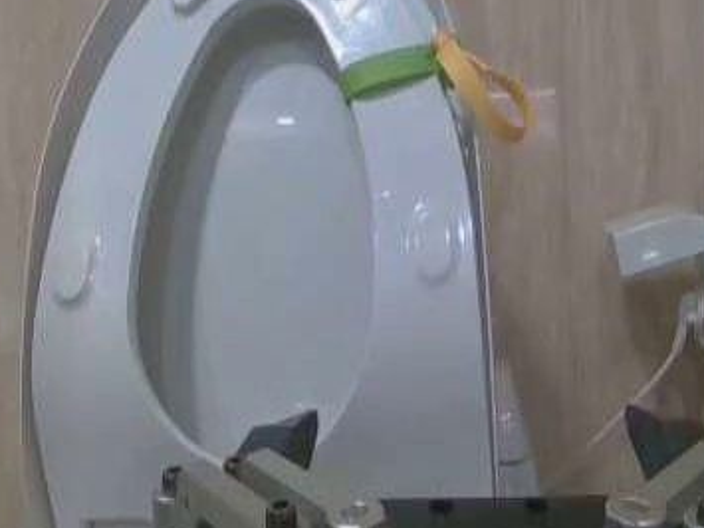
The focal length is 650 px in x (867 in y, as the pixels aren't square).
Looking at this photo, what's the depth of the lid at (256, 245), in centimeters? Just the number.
60.1
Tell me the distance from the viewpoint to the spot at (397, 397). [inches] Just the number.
19.6
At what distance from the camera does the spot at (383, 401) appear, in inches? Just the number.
19.7
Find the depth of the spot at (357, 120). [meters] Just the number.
0.539
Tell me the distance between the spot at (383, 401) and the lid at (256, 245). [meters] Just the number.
0.176
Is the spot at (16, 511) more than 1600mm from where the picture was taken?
No
